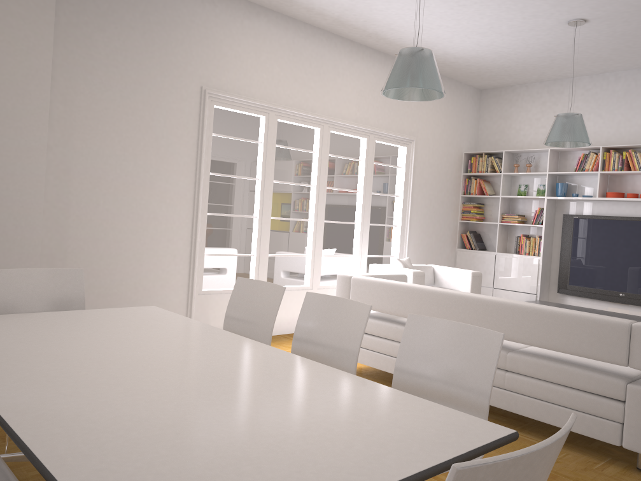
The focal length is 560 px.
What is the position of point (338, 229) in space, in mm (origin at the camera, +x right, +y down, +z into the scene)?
(227, -133, 6925)

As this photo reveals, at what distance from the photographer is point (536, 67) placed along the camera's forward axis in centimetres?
738

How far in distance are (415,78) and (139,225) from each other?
2.81 meters

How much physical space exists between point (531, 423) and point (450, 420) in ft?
8.31

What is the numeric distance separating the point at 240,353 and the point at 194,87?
3.62 m

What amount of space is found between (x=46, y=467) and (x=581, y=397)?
3.14 meters

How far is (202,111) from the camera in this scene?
5447 millimetres

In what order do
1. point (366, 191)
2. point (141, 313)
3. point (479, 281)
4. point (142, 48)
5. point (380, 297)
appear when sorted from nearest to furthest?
point (141, 313) < point (380, 297) < point (142, 48) < point (479, 281) < point (366, 191)

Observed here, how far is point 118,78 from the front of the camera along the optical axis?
4880 mm

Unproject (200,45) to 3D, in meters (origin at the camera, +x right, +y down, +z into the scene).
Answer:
(-1.15, -1.88, 5.40)

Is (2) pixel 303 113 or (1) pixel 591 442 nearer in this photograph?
(1) pixel 591 442

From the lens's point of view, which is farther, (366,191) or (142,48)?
(366,191)

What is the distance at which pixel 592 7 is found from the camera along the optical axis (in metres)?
5.30

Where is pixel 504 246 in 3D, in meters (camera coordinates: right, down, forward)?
(2.68, 0.08, 8.23)

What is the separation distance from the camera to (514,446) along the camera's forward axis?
3526mm

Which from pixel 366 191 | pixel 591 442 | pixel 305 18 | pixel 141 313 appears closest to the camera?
pixel 141 313

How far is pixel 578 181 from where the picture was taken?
755cm

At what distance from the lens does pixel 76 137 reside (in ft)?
15.4

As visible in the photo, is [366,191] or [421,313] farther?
[366,191]

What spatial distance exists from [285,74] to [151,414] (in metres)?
5.02

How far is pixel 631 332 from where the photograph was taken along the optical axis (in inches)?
129

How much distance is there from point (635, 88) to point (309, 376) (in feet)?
22.5

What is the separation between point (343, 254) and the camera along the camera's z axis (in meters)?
7.01
